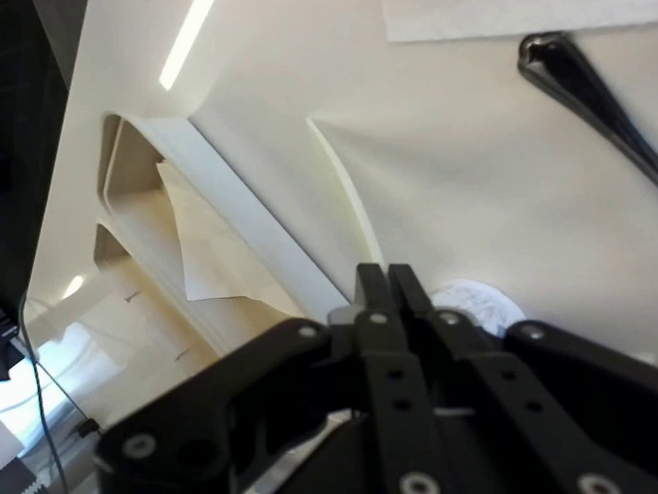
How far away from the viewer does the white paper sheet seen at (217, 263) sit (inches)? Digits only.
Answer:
16.2
